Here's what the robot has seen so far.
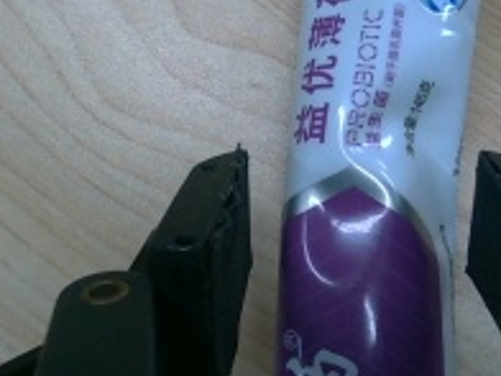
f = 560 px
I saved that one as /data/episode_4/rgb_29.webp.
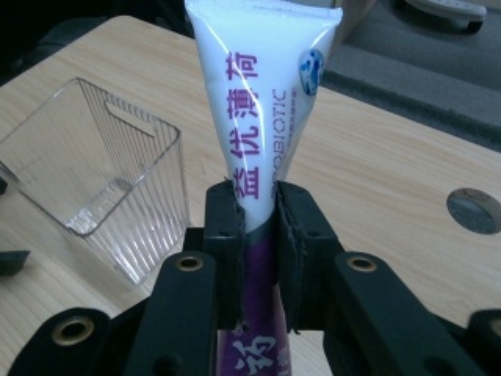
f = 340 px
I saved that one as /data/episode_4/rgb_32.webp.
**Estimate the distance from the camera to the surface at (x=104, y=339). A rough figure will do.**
Around 54mm.

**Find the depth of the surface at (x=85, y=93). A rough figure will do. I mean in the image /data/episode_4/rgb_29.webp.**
Around 132mm.

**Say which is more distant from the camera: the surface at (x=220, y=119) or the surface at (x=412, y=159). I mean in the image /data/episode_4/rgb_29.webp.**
The surface at (x=220, y=119).

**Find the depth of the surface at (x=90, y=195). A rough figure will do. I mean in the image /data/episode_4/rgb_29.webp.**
Around 129mm.

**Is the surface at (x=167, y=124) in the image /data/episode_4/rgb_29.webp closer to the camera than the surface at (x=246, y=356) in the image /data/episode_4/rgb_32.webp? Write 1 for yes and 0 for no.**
0

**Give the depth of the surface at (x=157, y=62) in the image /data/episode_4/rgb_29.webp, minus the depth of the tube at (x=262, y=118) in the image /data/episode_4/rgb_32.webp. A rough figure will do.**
48mm.

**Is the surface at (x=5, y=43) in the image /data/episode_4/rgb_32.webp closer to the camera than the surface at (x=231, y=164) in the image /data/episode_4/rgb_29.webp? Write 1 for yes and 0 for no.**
0

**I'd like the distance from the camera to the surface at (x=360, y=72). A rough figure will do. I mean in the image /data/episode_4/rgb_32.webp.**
Around 1417mm.

